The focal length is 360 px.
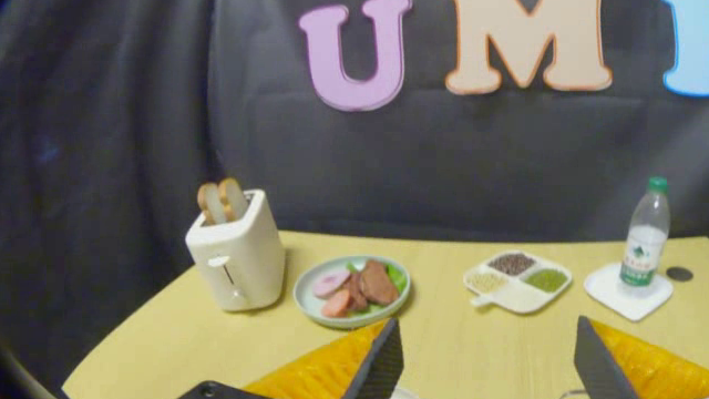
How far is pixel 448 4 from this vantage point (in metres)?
0.644

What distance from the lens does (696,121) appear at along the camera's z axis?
46.7 centimetres

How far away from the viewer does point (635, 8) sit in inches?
18.08

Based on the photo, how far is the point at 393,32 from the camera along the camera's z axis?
71.9 centimetres

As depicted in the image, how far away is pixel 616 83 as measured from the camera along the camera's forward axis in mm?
540

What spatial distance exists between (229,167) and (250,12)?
51.0 centimetres

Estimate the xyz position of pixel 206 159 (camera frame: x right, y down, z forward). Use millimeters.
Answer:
(-479, -133, 1073)

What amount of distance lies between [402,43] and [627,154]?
1.830 feet

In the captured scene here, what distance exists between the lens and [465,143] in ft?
2.426

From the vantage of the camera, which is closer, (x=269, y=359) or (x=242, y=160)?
(x=269, y=359)

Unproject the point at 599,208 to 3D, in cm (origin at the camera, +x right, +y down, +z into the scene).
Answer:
(52.0, 2.7, 65.0)

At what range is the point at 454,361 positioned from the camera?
44.0 centimetres

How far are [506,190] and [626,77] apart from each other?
1.260 ft

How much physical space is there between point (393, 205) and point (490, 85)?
39.3cm

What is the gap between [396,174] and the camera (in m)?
0.844

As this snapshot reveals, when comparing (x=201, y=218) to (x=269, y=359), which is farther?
(x=201, y=218)

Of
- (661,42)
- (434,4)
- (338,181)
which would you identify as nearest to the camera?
(661,42)

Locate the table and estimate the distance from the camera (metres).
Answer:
(490,354), 0.434 metres
